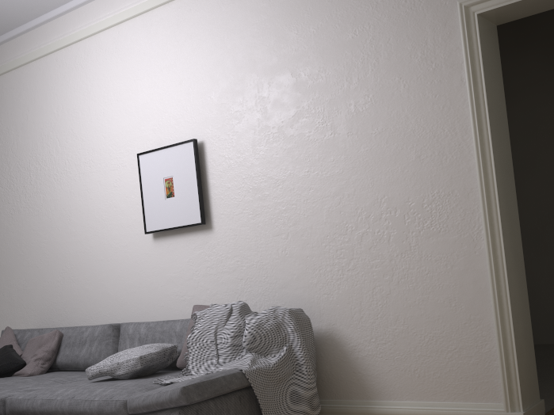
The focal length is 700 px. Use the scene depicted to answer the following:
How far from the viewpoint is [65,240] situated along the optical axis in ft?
18.9

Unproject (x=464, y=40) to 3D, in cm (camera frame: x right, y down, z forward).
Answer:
(96, -86, 359)

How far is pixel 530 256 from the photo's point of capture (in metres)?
6.71

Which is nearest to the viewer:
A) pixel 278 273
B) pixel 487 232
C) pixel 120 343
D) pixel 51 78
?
pixel 487 232

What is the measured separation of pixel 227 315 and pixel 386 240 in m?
1.00

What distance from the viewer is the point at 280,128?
173 inches

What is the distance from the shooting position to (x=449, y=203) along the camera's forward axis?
12.0 ft

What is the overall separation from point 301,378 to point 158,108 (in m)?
2.27

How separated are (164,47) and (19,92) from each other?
176 centimetres

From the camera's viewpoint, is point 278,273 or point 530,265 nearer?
point 278,273

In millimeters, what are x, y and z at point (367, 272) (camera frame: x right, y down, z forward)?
(517, 370, 3981)

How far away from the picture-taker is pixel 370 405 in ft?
12.9

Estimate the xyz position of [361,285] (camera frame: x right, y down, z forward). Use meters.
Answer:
(0.48, 0.45, 4.00)

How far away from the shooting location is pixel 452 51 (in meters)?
3.66

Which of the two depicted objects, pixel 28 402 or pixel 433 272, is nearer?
pixel 433 272

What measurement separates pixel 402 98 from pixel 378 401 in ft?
5.61

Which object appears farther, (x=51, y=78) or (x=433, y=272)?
(x=51, y=78)

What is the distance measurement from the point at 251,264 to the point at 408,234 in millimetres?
1161

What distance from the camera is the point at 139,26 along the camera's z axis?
5.21 m

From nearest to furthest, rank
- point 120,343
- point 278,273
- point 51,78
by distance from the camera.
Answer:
1. point 278,273
2. point 120,343
3. point 51,78

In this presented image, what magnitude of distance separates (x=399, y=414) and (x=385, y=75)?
189 centimetres

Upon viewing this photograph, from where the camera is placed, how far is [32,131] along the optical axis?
6.04 m

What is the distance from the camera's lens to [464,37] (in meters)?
3.59
